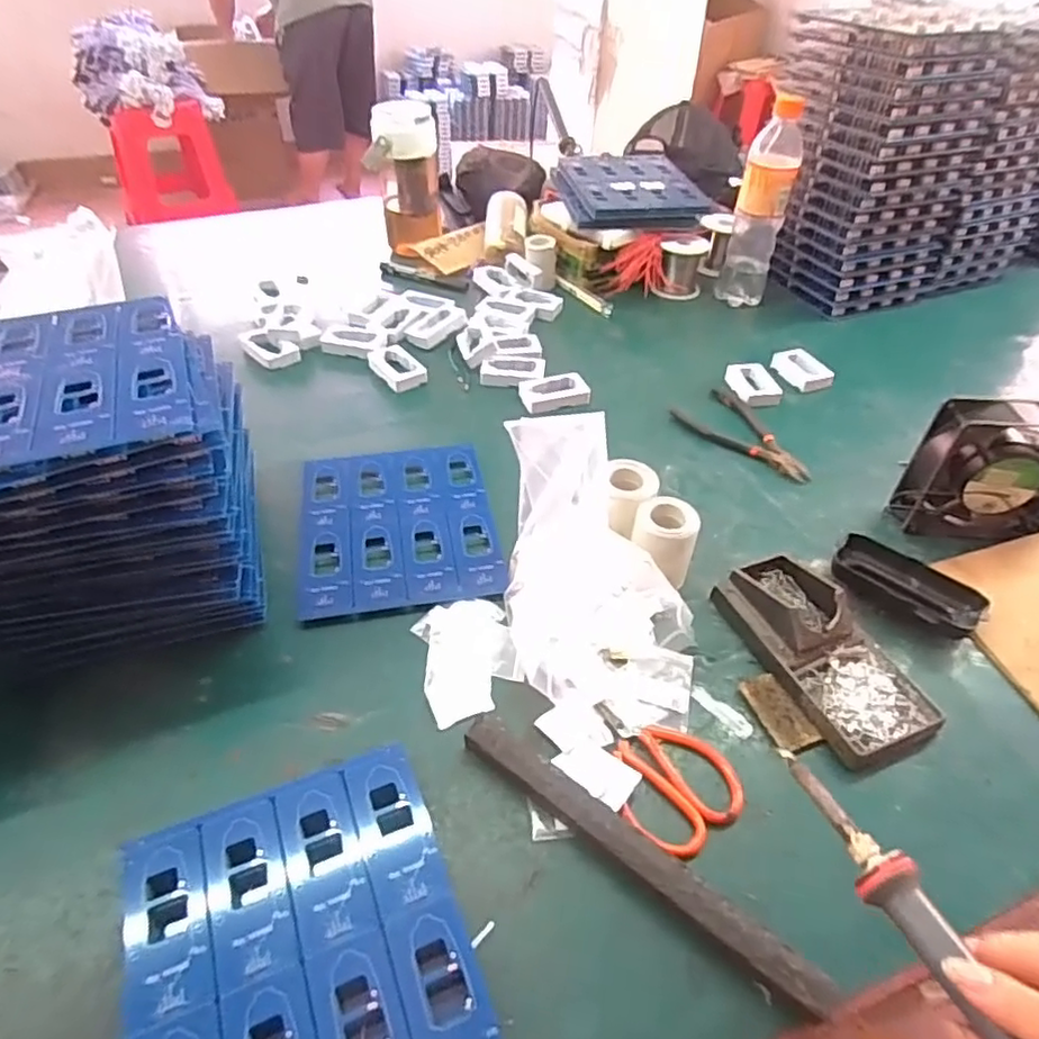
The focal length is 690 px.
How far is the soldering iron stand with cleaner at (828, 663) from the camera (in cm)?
49.8
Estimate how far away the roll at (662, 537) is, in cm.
55.1
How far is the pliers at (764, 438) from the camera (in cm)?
70.9
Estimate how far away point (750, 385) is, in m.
0.768
